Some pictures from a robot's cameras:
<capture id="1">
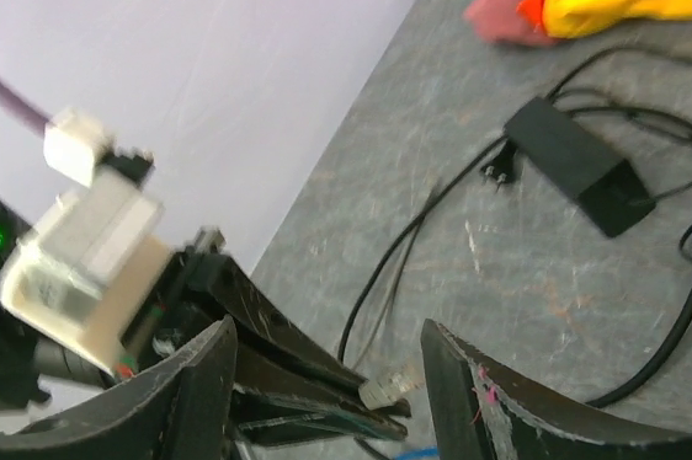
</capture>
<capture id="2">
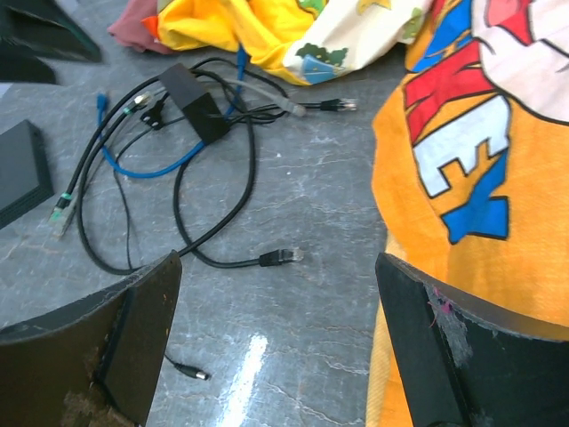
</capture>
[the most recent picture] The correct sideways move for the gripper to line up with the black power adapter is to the left.
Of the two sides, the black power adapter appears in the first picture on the right.
